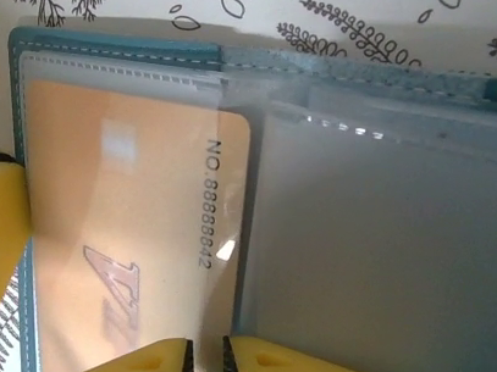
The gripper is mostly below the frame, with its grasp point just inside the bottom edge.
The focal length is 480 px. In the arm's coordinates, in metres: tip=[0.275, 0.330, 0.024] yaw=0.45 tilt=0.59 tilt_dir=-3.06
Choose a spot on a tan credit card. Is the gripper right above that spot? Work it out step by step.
Tan credit card: at (138, 178)
Going straight down, the gripper lands at: (211, 356)
Offset right in the picture ≈ -0.017 m
Offset up in the picture ≈ 0.034 m
Picture right, in the arm's axes = (cos(yaw), sin(yaw)) = (cos(0.45), sin(0.45)) = (0.900, 0.435)
Picture up, in the arm's axes = (-sin(yaw), cos(yaw)) = (-0.435, 0.900)
Move = offset right · picture right + offset up · picture up = -0.017 · (0.900, 0.435) + 0.034 · (-0.435, 0.900) = (-0.030, 0.023) m
New position = tip + move = (0.275, 0.330) + (-0.030, 0.023) = (0.245, 0.353) m
Length of the move = √((-0.030)² + 0.023²) = 0.038 m
Lined up (within 0.02 m)? 0.038 ≥ 0.02, so no
